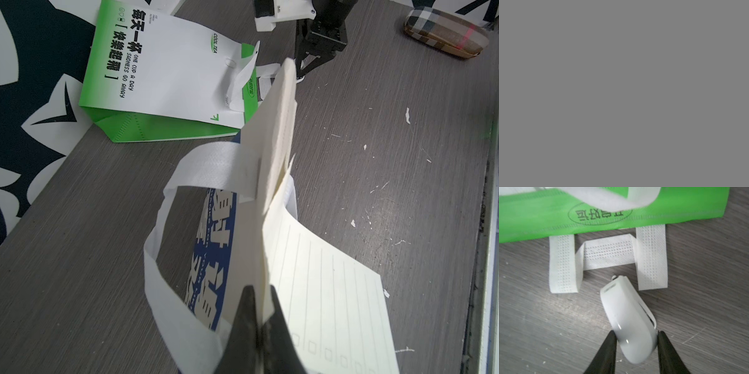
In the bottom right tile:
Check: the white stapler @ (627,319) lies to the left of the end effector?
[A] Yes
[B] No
A
